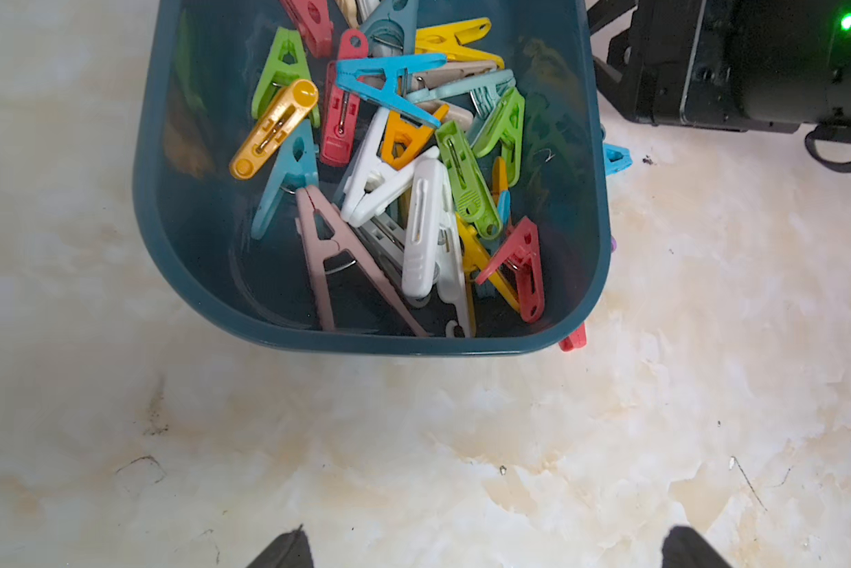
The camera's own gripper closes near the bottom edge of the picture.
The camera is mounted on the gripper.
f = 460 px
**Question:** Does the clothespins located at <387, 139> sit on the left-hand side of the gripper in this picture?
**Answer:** yep

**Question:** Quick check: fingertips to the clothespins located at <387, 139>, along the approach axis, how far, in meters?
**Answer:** approx. 0.152 meters

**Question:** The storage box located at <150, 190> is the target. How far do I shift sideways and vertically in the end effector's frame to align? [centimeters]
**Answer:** left 9.1 centimeters; up 5.6 centimeters

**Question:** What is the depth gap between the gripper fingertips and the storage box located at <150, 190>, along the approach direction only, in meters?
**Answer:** approx. 0.066 meters

